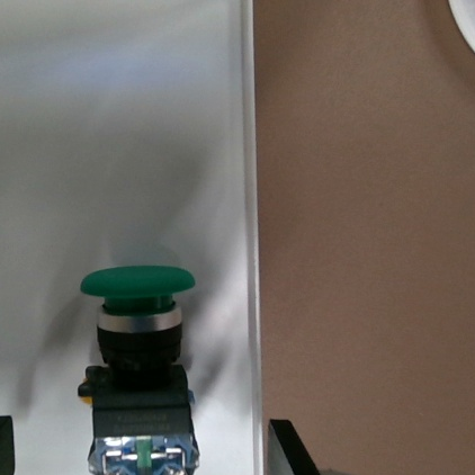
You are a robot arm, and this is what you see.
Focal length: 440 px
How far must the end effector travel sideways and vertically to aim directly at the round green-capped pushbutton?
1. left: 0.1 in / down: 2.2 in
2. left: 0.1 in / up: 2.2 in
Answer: 2.
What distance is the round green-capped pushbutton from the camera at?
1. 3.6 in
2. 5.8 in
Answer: 2.
